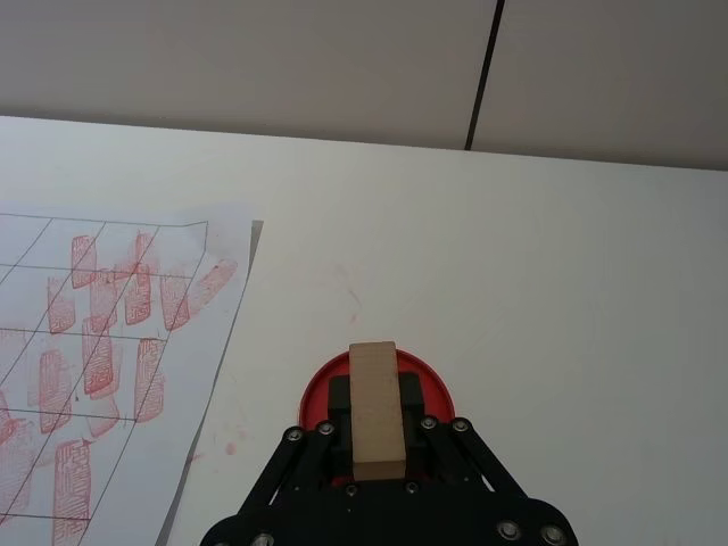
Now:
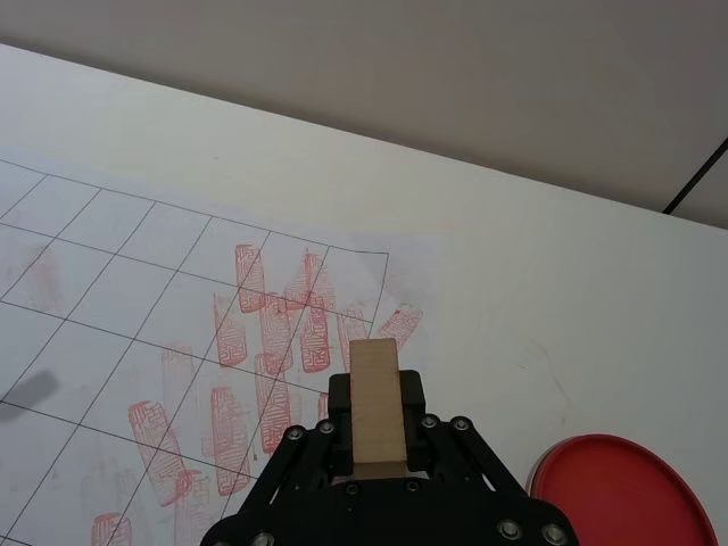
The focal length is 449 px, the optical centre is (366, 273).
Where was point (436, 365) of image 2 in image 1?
[248, 302]
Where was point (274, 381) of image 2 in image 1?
[99, 337]
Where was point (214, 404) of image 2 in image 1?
[42, 364]
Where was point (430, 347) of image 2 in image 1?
[244, 289]
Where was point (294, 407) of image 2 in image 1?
[115, 354]
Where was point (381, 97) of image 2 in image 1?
[208, 100]
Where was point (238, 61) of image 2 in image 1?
[78, 91]
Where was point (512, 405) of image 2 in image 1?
[315, 323]
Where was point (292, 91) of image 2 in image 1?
[133, 109]
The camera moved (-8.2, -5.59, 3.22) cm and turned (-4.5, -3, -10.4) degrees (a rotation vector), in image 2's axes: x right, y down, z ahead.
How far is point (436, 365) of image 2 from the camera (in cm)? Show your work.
In image 1: (248, 302)
Lens distortion: small
With the camera's turn undone = (248, 302) rotated by (4.5, 3, 10.4) degrees = (273, 247)
Disparity in x = 273 − 436 = -163 px
Pixels from centre = 273 − 366 = -93 px
Depth = (focal length × move right − pixels from centre × move ahead) / disparity = (449 × (-8.2) − (-93) × 3.22) / (-163) = (-3681.8 − (-299.46)) / (-163) = -3382.34 / (-163) = 20.8 cm
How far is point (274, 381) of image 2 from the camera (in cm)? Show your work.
In image 1: (99, 337)
Lens distortion: small
With the camera's turn undone = (99, 337) rotated by (4.5, 3, 10.4) degrees = (127, 255)
Disparity in x = 127 − 274 = -147 px
Pixels from centre = 127 − 366 = -239 px
Depth = (focal length × move right − pixels from centre × move ahead) / disparity = (449 × (-8.2) − (-239) × 3.22) / (-147) = (-3681.8 − (-769.58)) / (-147) = -2912.22 / (-147) = 19.8 cm
